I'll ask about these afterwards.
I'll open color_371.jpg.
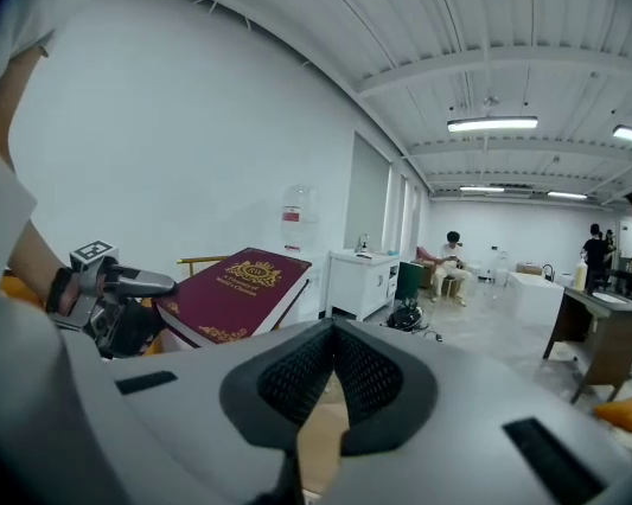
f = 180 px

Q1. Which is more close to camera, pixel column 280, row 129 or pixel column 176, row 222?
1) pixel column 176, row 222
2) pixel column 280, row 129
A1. 1) pixel column 176, row 222

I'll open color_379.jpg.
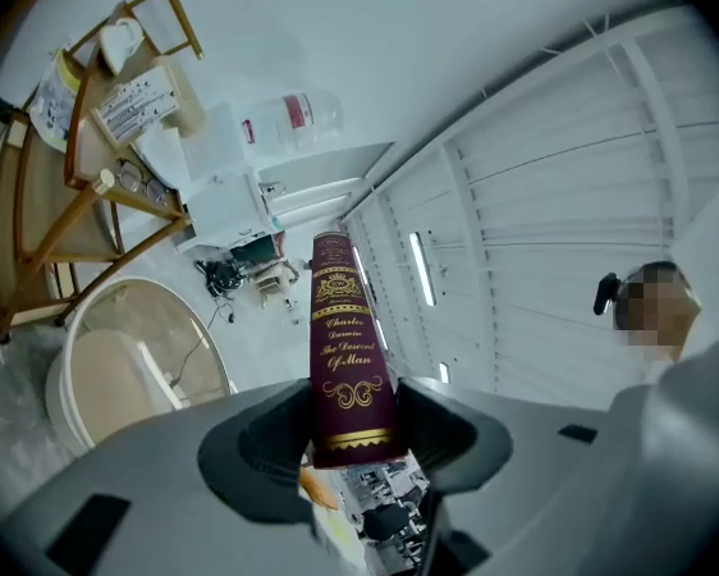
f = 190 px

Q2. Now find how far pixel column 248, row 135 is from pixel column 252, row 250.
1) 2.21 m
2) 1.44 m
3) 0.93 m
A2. 1) 2.21 m

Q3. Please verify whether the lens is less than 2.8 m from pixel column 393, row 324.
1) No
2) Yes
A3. 1) No

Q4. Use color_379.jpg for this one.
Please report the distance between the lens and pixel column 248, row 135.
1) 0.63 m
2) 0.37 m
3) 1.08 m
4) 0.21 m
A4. 1) 0.63 m

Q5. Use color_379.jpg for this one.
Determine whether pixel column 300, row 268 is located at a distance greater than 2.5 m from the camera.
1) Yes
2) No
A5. 1) Yes

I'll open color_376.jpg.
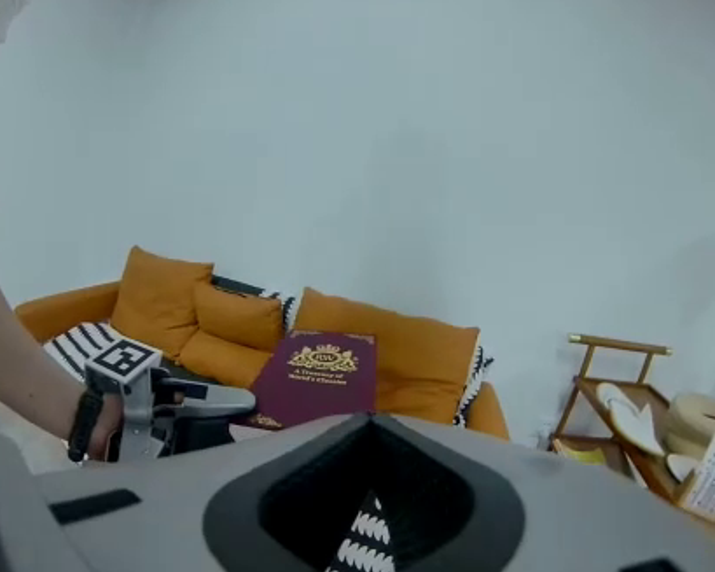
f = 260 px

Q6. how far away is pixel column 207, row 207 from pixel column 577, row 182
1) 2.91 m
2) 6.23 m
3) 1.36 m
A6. 3) 1.36 m

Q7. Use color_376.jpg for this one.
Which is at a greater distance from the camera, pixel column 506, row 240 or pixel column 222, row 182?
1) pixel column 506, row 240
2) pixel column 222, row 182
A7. 2) pixel column 222, row 182

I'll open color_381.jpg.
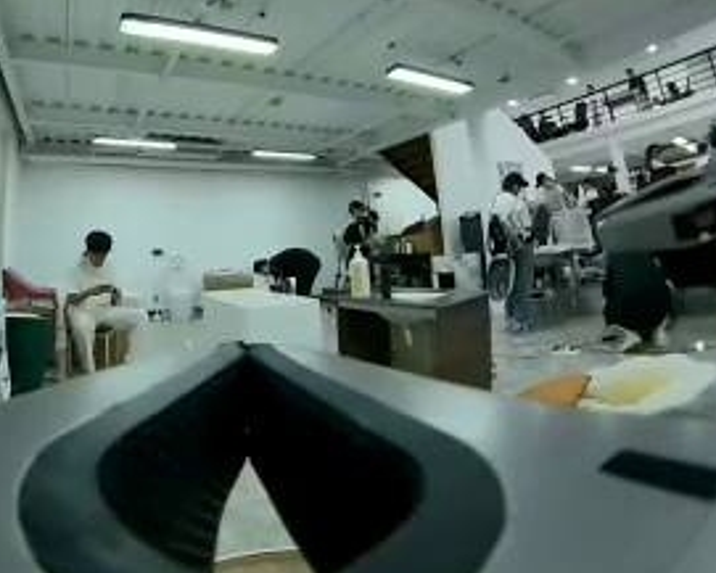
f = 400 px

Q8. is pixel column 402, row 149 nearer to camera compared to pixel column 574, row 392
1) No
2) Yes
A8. 1) No

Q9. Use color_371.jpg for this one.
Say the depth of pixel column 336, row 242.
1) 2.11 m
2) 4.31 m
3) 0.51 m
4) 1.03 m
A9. 1) 2.11 m

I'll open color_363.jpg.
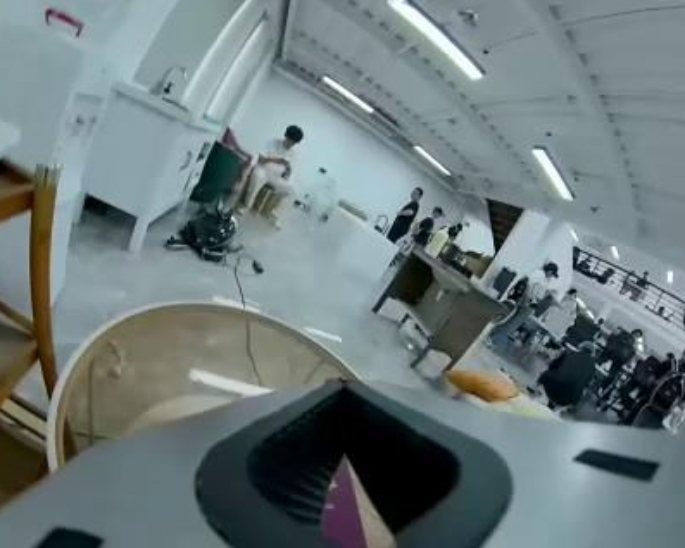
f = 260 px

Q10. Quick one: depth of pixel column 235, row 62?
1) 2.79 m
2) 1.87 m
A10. 1) 2.79 m

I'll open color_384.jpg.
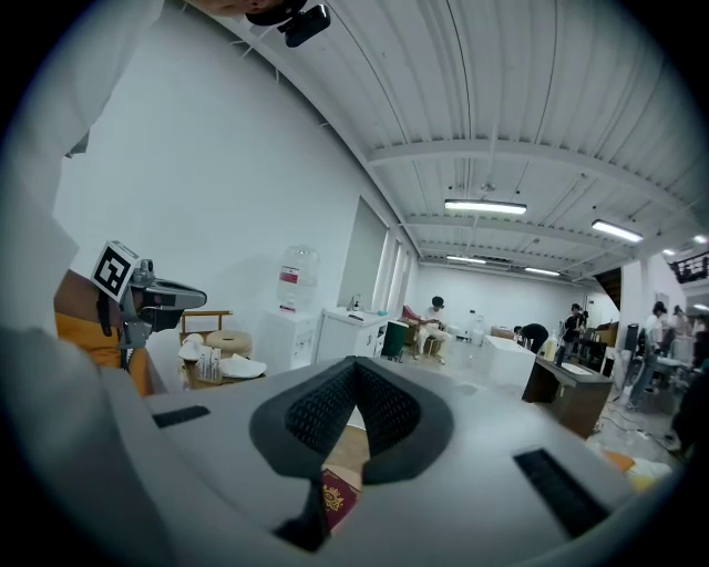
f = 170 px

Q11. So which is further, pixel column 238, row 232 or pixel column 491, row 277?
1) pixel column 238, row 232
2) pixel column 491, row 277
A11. 2) pixel column 491, row 277

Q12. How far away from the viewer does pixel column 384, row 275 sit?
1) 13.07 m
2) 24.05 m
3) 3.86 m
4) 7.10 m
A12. 3) 3.86 m

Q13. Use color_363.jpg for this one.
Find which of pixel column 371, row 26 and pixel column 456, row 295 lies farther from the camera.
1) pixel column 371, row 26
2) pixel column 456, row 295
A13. 1) pixel column 371, row 26

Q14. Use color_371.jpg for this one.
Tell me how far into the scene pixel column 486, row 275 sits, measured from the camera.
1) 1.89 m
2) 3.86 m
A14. 2) 3.86 m

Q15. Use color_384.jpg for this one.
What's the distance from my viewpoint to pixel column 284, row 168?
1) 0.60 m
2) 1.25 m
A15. 2) 1.25 m

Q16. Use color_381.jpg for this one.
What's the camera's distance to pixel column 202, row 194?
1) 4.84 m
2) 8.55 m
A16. 1) 4.84 m

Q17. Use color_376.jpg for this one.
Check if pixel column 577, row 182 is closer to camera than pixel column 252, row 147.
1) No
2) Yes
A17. 2) Yes

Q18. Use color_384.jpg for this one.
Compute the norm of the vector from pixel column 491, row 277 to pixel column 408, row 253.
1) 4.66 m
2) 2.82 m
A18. 2) 2.82 m

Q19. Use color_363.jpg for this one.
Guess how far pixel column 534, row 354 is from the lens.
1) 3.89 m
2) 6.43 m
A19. 1) 3.89 m

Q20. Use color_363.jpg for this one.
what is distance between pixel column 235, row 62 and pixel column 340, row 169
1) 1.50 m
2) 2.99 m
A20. 2) 2.99 m

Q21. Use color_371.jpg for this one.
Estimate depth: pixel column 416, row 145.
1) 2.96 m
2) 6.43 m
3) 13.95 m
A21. 1) 2.96 m

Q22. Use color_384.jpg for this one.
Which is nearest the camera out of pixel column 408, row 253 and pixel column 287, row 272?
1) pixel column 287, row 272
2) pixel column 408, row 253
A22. 1) pixel column 287, row 272

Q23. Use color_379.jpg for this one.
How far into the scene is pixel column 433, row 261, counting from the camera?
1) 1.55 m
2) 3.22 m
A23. 2) 3.22 m

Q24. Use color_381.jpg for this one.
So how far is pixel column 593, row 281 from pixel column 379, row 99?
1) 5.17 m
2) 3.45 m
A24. 2) 3.45 m

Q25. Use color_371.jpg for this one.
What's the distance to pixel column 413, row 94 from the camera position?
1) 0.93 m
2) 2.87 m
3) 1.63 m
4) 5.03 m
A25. 3) 1.63 m

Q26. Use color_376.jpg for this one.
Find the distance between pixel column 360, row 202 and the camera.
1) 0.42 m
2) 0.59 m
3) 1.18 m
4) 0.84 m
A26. 4) 0.84 m

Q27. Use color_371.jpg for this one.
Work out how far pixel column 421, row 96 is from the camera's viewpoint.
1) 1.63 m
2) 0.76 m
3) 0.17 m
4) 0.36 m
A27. 1) 1.63 m

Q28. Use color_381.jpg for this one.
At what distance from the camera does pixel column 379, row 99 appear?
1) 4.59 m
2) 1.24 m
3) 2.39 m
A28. 1) 4.59 m

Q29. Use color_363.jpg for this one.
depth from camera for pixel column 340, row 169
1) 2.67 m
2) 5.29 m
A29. 2) 5.29 m

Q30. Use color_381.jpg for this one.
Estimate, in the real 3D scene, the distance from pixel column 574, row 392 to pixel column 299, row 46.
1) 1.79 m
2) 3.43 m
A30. 2) 3.43 m

